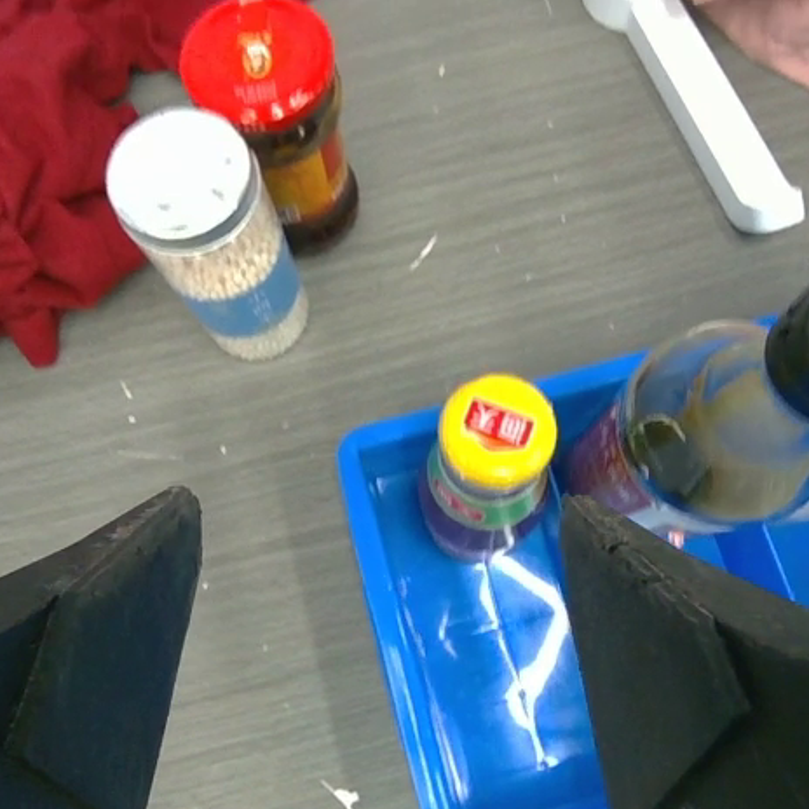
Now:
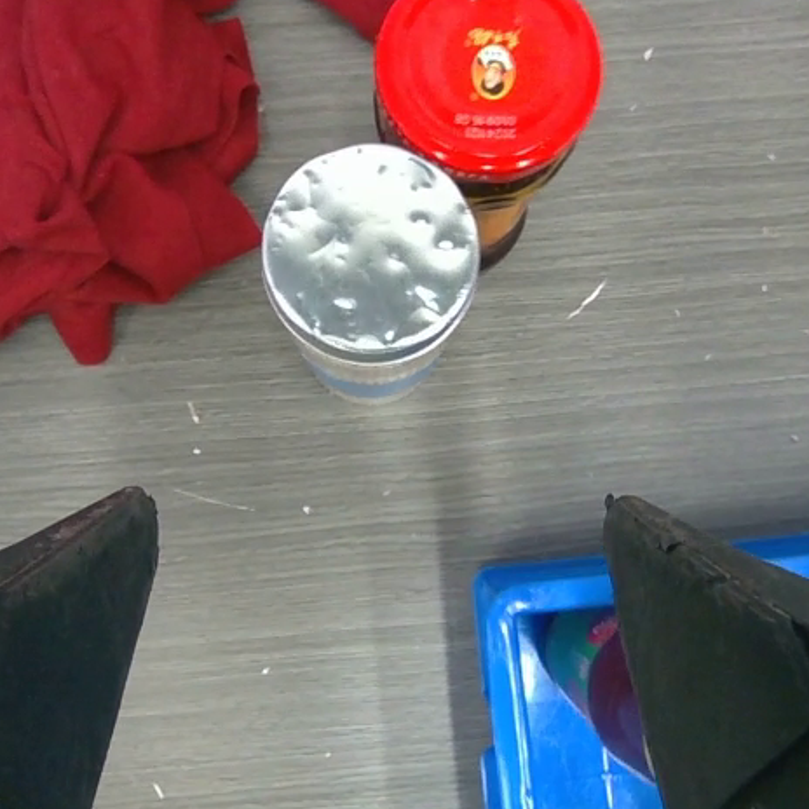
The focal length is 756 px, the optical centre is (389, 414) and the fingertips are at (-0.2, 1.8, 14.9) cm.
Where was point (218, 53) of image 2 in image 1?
[114, 123]
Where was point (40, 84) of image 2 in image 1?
out of view
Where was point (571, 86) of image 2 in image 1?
[311, 59]
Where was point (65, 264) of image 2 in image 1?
[6, 273]
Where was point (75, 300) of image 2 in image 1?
[21, 305]
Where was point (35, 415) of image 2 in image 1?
[4, 414]
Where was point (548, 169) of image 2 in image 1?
[315, 120]
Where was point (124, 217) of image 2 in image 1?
[51, 240]
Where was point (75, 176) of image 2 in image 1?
[10, 214]
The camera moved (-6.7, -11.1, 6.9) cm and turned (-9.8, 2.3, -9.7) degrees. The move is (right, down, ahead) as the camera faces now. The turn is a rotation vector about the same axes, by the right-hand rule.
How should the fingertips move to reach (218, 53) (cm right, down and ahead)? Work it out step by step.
Same point in image 1: (114, 123)
Lens distortion: small
Corrected for the turn = (114, 123) rotated by (9.8, -2.3, 9.7) degrees = (122, -95)
Shift in y = -95 - 53 = -148 px
Pixels from centre = -95 - 414 = -509 px
Depth = (focal length × move down - pixels from centre × move ahead) / shift = (756 × (-11.1) - (-509) × 6.9) / (-148) = (-8391.6 - (-3512.1)) / (-148) = -4879.5 / (-148) = 33.0 cm
Right of the camera = (x - centre x) × depth / focal length = (218 - 389) × 33.0 / 756 = -7.5 cm
Down from the camera = (y - centre y) × depth / focal length = (53 - 414) × 33.0 / 756 = -15.8 cm
Offset = (right, down, depth) - fingertips = (-7.5, -15.8, 33.0) - (-0.2, 1.8, 14.9) = (-7.3, -17.6, 18.1) cm
Between the fingers? no
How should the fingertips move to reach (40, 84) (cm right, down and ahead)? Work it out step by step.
Same point in image 1: out of view, so can't triangulate
Estimated depth ≈ 28.8 cm
Right of the camera ≈ -13.4 cm
Down from the camera ≈ -12.7 cm
Offset = (right, down, depth) - fingertips = (-13.4, -12.7, 28.8) - (-0.2, 1.8, 14.9) = (-13.2, -14.5, 13.9) cm
Between the fingers? no
